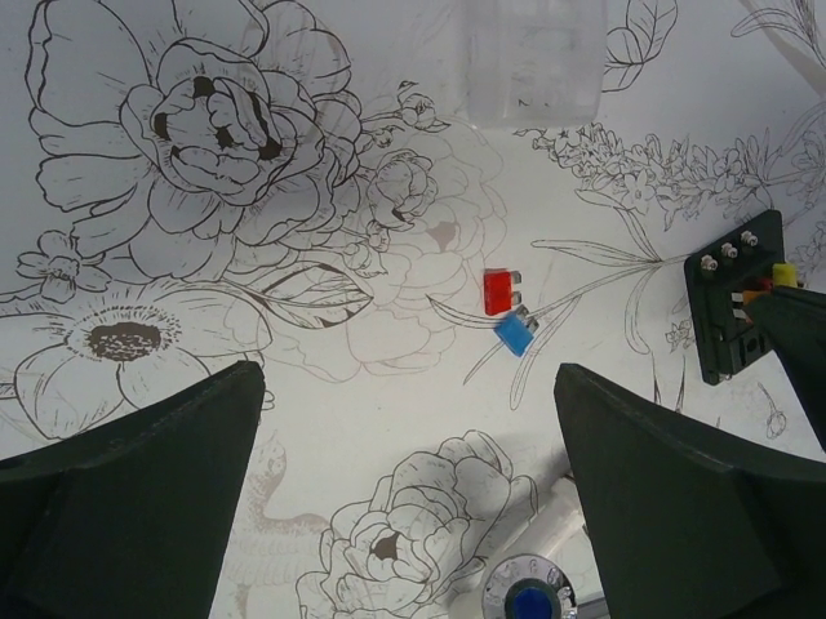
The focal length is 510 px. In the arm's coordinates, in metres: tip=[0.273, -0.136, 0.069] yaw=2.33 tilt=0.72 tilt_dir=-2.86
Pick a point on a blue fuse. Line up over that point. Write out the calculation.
Blue fuse: pixel (518, 329)
Spot straight below the gripper: (339, 317)
Error right in the image ≈ 0.085 m
Error up in the image ≈ -0.013 m
Image right, in the arm's axes = (cos(yaw), sin(yaw)) = (cos(2.33), sin(2.33)) = (-0.688, 0.725)
Image up, in the arm's axes = (-sin(yaw), cos(yaw)) = (-0.725, -0.688)
Move = error right × image right + error up × image up = 0.085 × (-0.688, 0.725) + (-0.013) × (-0.725, -0.688) = (-0.049, 0.071) m
Goal = tip + move = (0.273, -0.136) + (-0.049, 0.071) = (0.224, -0.065) m
Distance to move = √((-0.049)² + 0.071²) = 0.086 m
Lined up already (within 0.02 m)? 0.086 ≥ 0.02, so no
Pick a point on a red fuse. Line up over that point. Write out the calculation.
Red fuse: pixel (500, 297)
Spot straight below the gripper: (339, 317)
Error right in the image ≈ 0.074 m
Error up in the image ≈ 0.003 m
Image right, in the arm's axes = (cos(yaw), sin(yaw)) = (cos(2.33), sin(2.33)) = (-0.688, 0.725)
Image up, in the arm's axes = (-sin(yaw), cos(yaw)) = (-0.725, -0.688)
Move = error right × image right + error up × image up = 0.074 × (-0.688, 0.725) + 0.003 × (-0.725, -0.688) = (-0.053, 0.052) m
Goal = tip + move = (0.273, -0.136) + (-0.053, 0.052) = (0.220, -0.084) m
Distance to move = √((-0.053)² + 0.052²) = 0.074 m
Lined up already (within 0.02 m)? 0.074 ≥ 0.02, so no
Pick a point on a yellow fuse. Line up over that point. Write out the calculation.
Yellow fuse: pixel (784, 274)
Spot straight below the gripper: (339, 317)
Error right in the image ≈ 0.233 m
Error up in the image ≈ 0.007 m
Image right, in the arm's axes = (cos(yaw), sin(yaw)) = (cos(2.33), sin(2.33)) = (-0.688, 0.725)
Image up, in the arm's axes = (-sin(yaw), cos(yaw)) = (-0.725, -0.688)
Move = error right × image right + error up × image up = 0.233 × (-0.688, 0.725) + 0.007 × (-0.725, -0.688) = (-0.165, 0.164) m
Goal = tip + move = (0.273, -0.136) + (-0.165, 0.164) = (0.108, 0.028) m
Distance to move = √((-0.165)² + 0.164²) = 0.233 m
Lined up already (within 0.02 m)? 0.233 ≥ 0.02, so no
